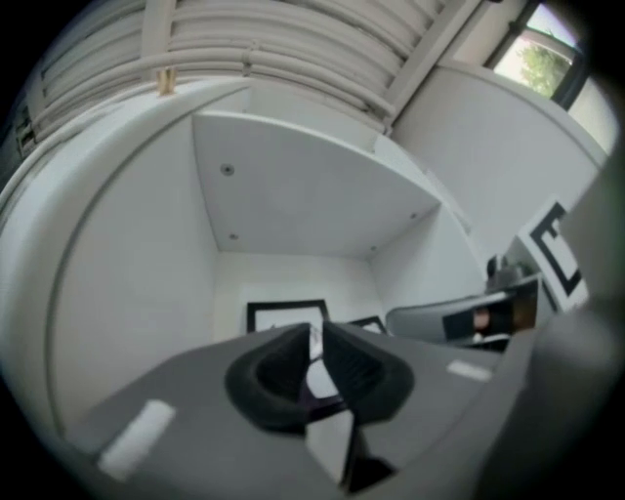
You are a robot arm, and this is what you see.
**Distance between pixel (201, 165) and pixel (202, 283) please
In millimeters, please. Roughly is fine. Digits only.**
151

**Distance between pixel (332, 114) and pixel (202, 141) please
In millimeters, please. Roughly is fine. Digits only.**
383

**Give an estimate of the distance between pixel (351, 238) and pixel (358, 319). In millimeters, please. Roughly is fine. Digits only.**
176

**Is distance camera to pixel (257, 220) smaller than 100 millimeters?**
no

**Tell me: pixel (358, 319) or pixel (201, 165), which is nearer the camera?**
pixel (201, 165)

**Compute the depth of pixel (332, 114) in camera coordinates. In millimeters, please. Roughly is fine. Digits only.**
322

**What's the distance to pixel (202, 283) from the camera position (millimeters)? Roughly is fine. Digits only.**
174

**Which is farther out, pixel (351, 238) or pixel (202, 141)?**
pixel (351, 238)

